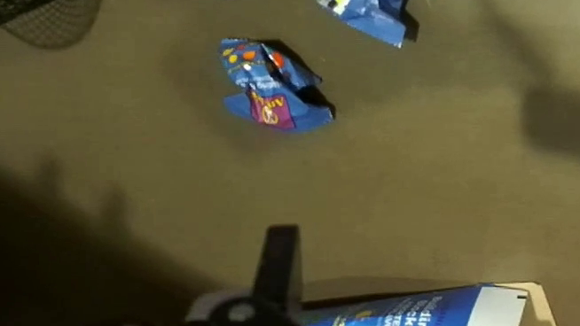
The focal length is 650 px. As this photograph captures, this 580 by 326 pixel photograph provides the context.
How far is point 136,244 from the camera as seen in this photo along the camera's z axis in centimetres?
56.9

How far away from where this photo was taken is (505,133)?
326 millimetres

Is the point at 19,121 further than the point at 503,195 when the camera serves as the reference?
Yes

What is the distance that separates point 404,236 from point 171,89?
191mm

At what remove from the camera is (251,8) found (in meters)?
0.391

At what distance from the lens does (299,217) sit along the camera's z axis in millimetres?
440

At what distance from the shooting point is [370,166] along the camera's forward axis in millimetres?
387

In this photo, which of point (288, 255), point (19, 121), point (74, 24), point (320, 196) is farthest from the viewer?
point (19, 121)

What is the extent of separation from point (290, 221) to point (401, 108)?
12.8cm

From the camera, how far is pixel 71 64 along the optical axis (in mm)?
517

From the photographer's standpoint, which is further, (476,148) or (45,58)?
(45,58)

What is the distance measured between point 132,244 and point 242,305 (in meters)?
0.473

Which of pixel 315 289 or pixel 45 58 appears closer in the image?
pixel 315 289

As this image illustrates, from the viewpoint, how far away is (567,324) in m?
0.350

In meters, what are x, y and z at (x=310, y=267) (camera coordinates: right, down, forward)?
(0.015, 0.073, 0.452)

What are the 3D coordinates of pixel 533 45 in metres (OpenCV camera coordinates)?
(0.115, -0.056, 0.300)

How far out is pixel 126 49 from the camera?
473 millimetres

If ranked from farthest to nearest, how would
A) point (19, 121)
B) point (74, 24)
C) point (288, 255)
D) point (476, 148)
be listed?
point (19, 121), point (74, 24), point (476, 148), point (288, 255)

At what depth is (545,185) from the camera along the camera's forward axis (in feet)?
1.063

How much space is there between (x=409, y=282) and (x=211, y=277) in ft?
0.600

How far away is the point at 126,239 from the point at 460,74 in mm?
354

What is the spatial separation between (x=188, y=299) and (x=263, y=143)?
0.193m

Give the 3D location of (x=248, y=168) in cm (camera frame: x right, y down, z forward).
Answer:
(-2.7, 0.4, 44.9)
